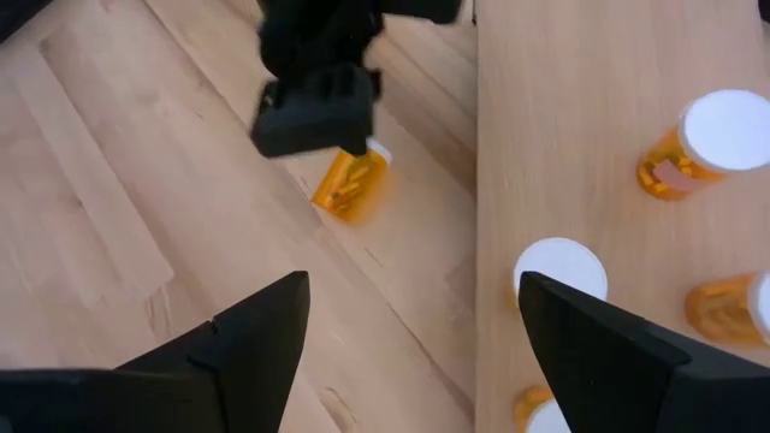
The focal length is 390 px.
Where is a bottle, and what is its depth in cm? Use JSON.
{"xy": [715, 146], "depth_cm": 19.9}
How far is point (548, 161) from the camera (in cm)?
27.8
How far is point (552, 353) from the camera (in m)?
0.090
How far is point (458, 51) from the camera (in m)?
0.366
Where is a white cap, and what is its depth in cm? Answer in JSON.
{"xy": [726, 118], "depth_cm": 20.1}
